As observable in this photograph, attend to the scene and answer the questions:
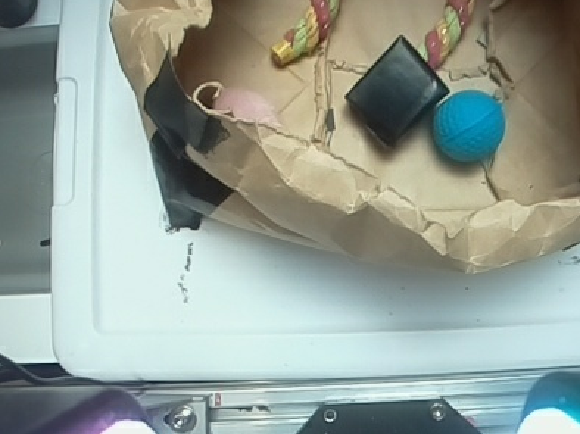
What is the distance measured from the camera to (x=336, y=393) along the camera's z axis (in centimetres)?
28.0

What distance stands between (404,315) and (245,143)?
6.24 inches

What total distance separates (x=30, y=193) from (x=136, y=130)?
0.13 m

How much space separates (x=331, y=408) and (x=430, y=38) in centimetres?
22.9

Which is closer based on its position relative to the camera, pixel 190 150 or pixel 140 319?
pixel 190 150

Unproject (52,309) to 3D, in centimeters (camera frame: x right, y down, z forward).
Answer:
(-14.9, 5.8, 30.6)

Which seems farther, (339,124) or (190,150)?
(339,124)

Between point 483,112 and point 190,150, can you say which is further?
point 483,112

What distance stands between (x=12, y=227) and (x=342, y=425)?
0.30 metres

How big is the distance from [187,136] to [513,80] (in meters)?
0.21

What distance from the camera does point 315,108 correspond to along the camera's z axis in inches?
12.01

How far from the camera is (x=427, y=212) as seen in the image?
292 millimetres

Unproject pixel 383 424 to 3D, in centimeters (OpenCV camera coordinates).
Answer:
(5.1, 11.4, 25.7)

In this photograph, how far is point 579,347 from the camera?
27.3 centimetres

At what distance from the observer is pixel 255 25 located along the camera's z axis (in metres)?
0.32

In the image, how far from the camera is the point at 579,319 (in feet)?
0.91

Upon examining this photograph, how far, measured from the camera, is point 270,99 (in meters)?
0.31

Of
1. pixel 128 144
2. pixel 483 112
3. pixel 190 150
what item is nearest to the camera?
pixel 190 150

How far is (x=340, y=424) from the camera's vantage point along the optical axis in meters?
0.26

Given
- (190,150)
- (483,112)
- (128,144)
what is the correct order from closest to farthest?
(190,150)
(483,112)
(128,144)

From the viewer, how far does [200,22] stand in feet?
0.68

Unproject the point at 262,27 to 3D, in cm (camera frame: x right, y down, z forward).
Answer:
(-1.8, -12.1, 31.6)

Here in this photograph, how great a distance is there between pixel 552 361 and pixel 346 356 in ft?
0.41
